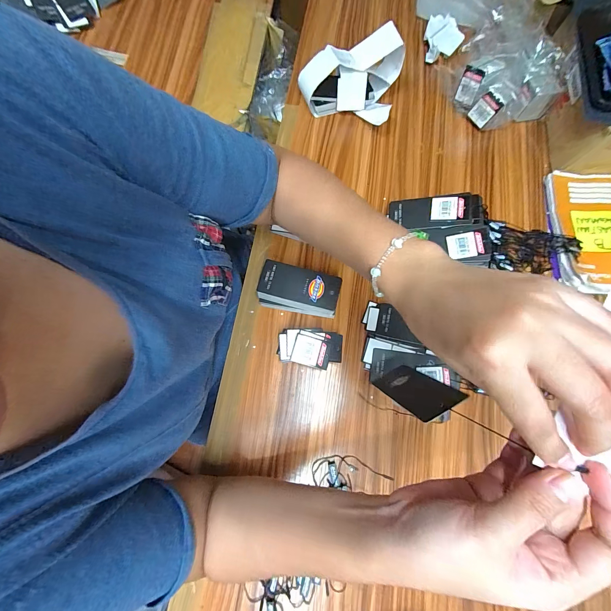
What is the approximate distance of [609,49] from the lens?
15.33 inches

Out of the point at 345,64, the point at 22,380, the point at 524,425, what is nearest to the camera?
the point at 524,425

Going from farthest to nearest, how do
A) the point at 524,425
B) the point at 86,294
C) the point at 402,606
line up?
the point at 402,606, the point at 86,294, the point at 524,425

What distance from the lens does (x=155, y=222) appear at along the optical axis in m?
0.208

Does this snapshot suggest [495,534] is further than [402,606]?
No

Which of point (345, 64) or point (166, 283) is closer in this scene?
point (166, 283)

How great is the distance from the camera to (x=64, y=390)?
180 millimetres

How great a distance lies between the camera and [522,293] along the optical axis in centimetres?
14.2

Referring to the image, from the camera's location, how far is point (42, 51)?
14.0 centimetres

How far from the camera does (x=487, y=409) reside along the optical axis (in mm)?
396

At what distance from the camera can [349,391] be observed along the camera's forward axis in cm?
40.3

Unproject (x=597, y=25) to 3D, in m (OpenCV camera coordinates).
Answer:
(0.497, -0.477, 0.490)

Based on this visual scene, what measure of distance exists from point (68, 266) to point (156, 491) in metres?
0.211

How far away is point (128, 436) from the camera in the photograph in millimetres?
213

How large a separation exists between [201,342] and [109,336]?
7.3cm

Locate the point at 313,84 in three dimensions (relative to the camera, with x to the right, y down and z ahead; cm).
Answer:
(1.3, -36.1, 47.1)

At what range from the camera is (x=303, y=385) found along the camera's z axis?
1.310 feet

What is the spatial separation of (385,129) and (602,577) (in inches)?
22.51

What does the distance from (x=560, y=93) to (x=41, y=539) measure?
2.651 ft

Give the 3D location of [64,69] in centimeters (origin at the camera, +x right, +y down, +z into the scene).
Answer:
(-12.3, -12.0, 14.7)

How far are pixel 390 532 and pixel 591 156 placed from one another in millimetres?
606

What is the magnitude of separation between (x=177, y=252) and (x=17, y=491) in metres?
0.171

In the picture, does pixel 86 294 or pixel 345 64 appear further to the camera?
pixel 345 64
